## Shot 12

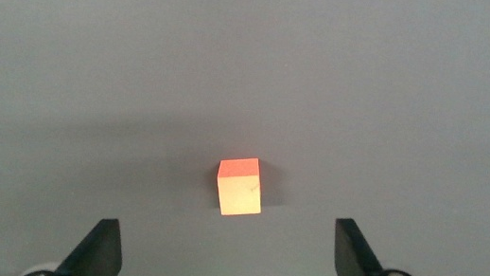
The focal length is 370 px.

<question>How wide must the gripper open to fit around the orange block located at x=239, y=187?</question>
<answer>about 0.063 m</answer>
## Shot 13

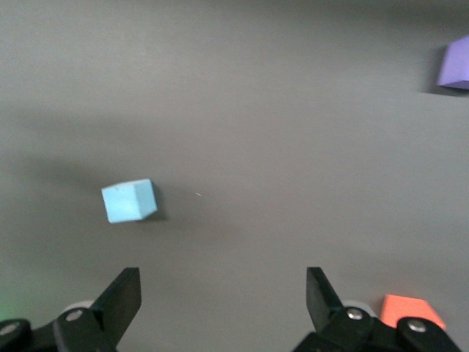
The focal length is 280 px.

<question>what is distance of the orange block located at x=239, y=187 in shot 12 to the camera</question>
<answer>about 0.545 m</answer>
